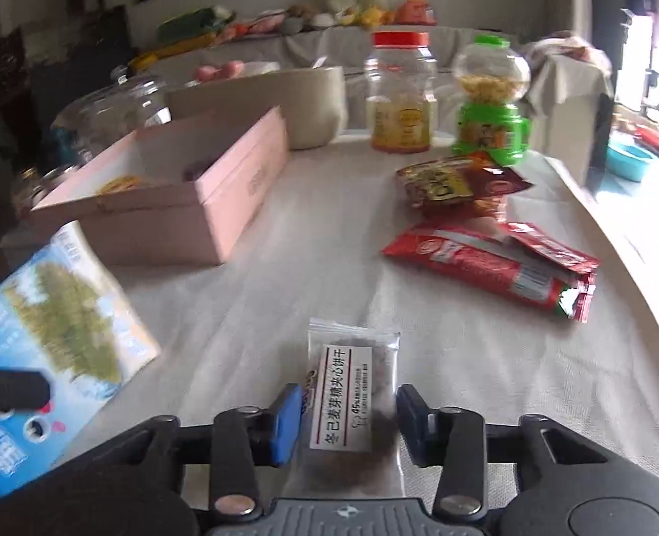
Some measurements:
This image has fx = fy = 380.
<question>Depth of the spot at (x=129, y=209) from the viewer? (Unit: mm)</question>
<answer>About 254 mm</answer>
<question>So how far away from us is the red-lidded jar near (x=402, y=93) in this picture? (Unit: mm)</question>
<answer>About 396 mm</answer>
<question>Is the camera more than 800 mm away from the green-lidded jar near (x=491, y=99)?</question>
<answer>No</answer>
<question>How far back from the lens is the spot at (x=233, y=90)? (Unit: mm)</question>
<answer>About 413 mm</answer>
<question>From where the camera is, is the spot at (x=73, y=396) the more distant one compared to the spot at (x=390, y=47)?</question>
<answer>No</answer>
